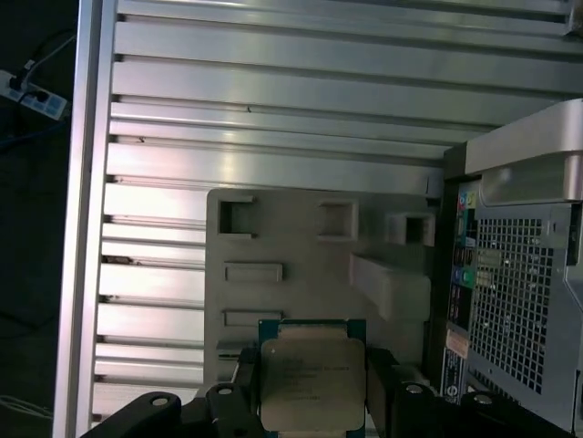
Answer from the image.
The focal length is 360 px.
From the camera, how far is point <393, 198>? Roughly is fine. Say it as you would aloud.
Three hundred fifty-six millimetres.
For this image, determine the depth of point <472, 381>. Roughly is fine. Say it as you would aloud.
Three hundred seven millimetres.
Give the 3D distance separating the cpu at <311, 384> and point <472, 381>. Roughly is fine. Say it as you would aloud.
Two hundred twenty-nine millimetres.
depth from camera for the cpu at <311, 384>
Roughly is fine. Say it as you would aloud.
One hundred forty-seven millimetres.
